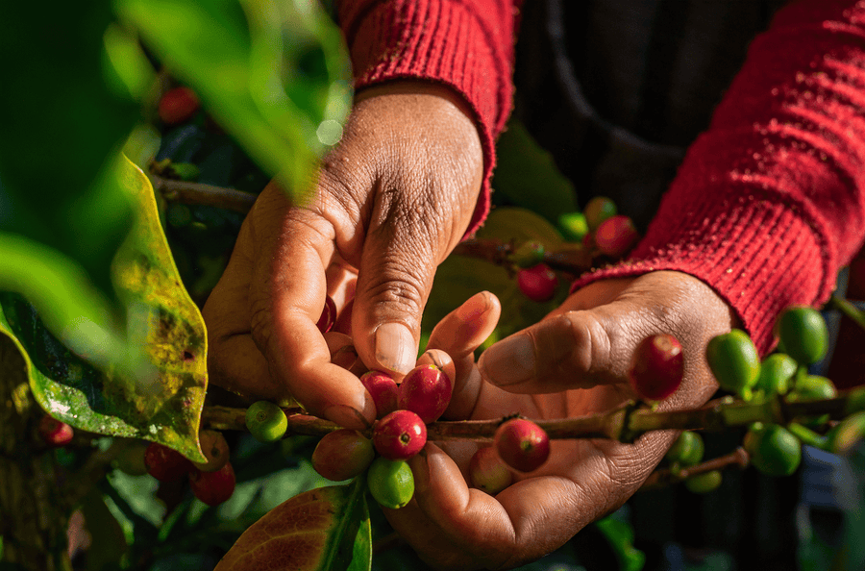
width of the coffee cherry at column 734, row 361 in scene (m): 0.01
